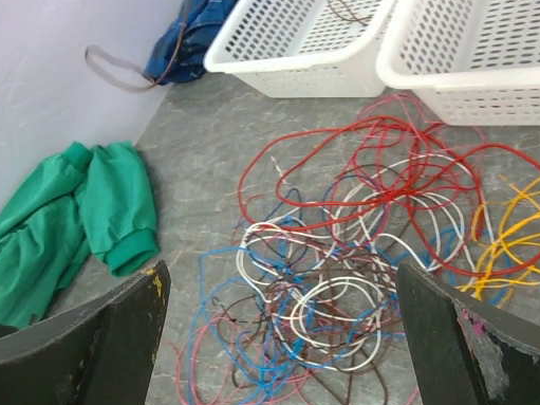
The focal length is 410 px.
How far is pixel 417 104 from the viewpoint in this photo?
18.10 inches

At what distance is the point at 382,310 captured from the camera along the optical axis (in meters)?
0.359

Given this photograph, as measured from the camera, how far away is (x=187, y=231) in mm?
572

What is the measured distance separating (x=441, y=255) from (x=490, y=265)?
0.044 metres

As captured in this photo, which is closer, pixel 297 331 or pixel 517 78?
pixel 517 78

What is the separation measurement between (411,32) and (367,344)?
0.294 m

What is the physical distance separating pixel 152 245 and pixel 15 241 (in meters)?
0.222

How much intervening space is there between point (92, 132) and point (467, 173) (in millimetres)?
677

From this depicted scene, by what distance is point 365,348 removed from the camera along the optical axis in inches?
13.94

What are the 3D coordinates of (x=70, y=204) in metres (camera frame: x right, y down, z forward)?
(-0.323, 0.004, 0.680)

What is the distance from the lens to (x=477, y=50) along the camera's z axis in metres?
0.444

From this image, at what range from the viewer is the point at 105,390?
97 mm

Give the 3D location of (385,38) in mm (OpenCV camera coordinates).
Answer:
(106, -151, 380)

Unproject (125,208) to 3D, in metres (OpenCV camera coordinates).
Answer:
(-0.210, 0.010, 0.610)

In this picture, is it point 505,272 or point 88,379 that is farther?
point 505,272

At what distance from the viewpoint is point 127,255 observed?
0.570 m

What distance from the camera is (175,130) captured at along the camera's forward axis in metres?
0.728

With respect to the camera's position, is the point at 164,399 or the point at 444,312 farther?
the point at 164,399

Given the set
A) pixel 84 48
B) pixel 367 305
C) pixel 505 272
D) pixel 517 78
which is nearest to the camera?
pixel 517 78

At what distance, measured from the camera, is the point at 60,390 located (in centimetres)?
7.9

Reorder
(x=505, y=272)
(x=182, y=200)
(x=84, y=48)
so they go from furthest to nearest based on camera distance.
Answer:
(x=84, y=48) > (x=182, y=200) > (x=505, y=272)

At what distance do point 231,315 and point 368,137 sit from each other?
0.254m

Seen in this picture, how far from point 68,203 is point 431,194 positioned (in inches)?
22.13
